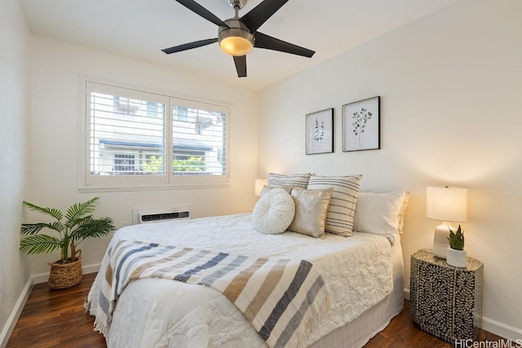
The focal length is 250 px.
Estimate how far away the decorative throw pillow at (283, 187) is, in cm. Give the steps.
Endpoints: (260, 191), (292, 189)
Physical size ≈ 31.7 cm
Size in the image = sqrt((292 - 260)^2 + (191 - 189)^2) = 32 px
Distance from the camera = focal length * physical size / size in the image = 250 * 31.7 / 32 = 247.7 cm
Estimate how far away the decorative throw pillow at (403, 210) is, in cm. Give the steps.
Endpoints: (407, 191), (398, 233)
Physical size ≈ 38.1 cm
Size in the image = sqrt((407 - 398)^2 + (233 - 191)^2) = 43 px
Distance from the camera = focal length * physical size / size in the image = 250 * 38.1 / 43 = 221.5 cm
